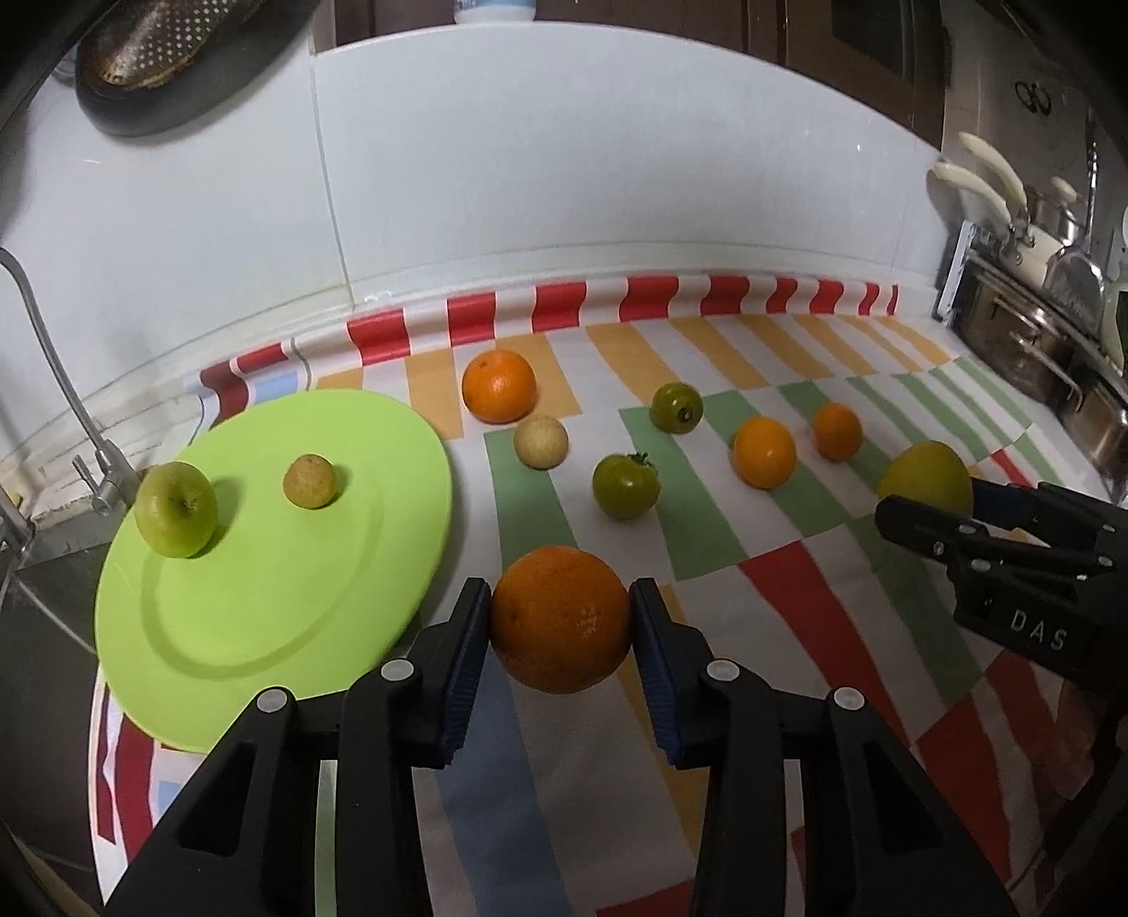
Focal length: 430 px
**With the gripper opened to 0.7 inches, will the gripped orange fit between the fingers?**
no

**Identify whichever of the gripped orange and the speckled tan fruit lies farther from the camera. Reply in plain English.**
The speckled tan fruit, I'd say.

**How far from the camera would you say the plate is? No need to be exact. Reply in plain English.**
Its depth is about 6 inches.

